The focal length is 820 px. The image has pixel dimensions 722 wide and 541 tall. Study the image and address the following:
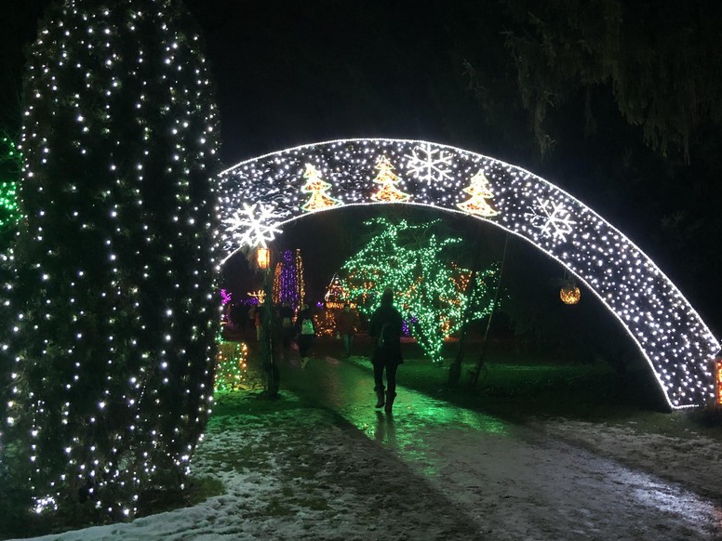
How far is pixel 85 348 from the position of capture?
6.13m

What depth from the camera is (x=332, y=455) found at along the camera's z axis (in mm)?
8691

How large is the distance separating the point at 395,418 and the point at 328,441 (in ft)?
7.16

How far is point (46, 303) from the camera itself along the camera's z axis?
6092mm

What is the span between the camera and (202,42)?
292 inches

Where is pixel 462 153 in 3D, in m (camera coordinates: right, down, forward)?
(1.43, -1.64, 11.55)

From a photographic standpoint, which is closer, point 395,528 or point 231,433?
point 395,528

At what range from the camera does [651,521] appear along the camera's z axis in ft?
20.2

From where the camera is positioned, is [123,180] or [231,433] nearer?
[123,180]

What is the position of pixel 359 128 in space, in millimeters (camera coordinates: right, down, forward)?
(-34, -3378, 19537)

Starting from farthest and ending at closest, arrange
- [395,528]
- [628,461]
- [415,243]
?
[415,243]
[628,461]
[395,528]

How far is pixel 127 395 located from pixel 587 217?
24.9ft

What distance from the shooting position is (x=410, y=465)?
8.23 metres

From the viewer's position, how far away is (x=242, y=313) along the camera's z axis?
3885 cm

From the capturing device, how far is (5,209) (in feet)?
59.9

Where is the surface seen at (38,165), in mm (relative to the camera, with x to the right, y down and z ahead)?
(-2460, -798, 6209)

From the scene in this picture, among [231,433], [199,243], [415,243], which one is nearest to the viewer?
[199,243]

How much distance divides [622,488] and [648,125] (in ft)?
24.0

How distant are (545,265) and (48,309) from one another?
1232cm

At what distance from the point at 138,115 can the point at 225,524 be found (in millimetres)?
3260

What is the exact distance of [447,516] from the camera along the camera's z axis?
629cm

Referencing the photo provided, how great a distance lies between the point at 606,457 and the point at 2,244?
1663 centimetres

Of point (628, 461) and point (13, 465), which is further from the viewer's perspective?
point (628, 461)
